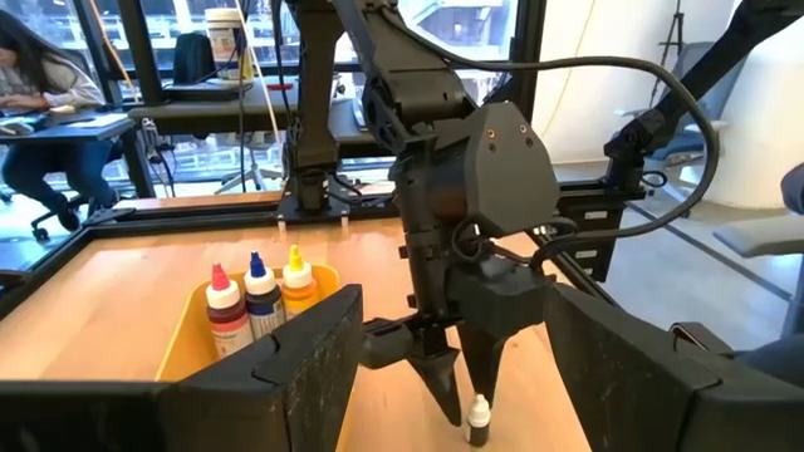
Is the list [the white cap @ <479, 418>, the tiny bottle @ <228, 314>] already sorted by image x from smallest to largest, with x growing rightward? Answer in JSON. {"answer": "no"}
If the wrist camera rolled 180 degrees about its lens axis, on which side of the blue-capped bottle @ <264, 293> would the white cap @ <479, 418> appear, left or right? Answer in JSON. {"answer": "left"}
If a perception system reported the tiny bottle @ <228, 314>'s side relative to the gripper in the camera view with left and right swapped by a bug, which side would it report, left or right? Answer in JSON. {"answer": "right"}
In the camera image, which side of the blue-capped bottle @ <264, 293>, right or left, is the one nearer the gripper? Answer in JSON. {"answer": "right"}
